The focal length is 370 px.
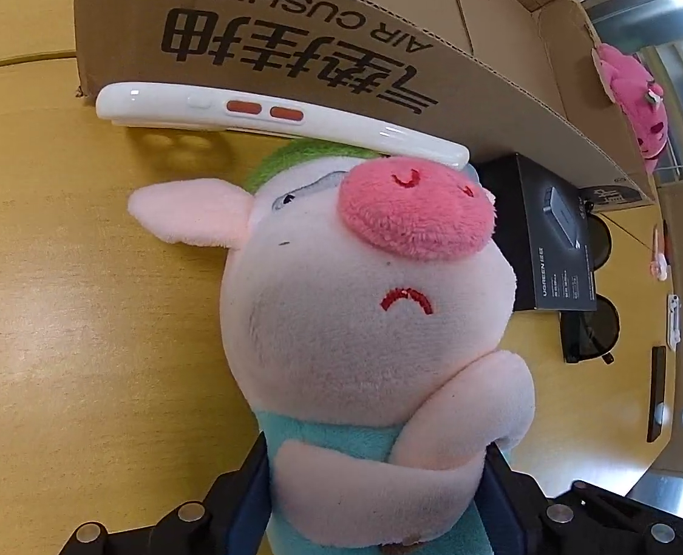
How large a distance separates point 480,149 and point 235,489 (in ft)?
0.674

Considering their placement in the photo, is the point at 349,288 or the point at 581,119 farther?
the point at 581,119

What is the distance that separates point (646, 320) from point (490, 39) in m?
0.461

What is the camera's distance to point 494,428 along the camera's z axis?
3.63 inches

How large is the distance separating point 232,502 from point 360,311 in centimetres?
5.9

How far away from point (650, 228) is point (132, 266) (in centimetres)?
74.9

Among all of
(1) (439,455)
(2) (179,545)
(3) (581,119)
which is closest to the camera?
(2) (179,545)

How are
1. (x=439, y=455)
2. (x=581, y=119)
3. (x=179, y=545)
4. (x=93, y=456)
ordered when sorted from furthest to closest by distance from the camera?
(x=581, y=119)
(x=93, y=456)
(x=439, y=455)
(x=179, y=545)

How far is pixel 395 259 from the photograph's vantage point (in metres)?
0.095

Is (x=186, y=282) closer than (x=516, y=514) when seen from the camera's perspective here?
No

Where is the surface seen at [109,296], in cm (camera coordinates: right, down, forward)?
(-10.3, 0.4, 14.3)

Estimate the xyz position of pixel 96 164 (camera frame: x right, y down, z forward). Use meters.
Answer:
(-0.118, -0.059, 0.145)

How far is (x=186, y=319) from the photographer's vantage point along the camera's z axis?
0.516ft

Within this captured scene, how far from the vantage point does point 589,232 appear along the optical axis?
0.255m

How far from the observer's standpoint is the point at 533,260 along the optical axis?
20.9cm

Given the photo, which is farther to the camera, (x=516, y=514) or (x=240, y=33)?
(x=240, y=33)

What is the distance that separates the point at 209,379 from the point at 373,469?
0.319 ft

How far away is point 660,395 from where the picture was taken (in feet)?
1.439

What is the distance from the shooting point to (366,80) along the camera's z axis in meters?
0.138

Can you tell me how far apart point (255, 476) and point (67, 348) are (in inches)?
4.26

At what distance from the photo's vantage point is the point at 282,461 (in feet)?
0.319

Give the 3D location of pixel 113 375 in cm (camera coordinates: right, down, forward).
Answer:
(-10.1, 3.8, 13.8)

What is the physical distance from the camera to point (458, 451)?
8.9cm
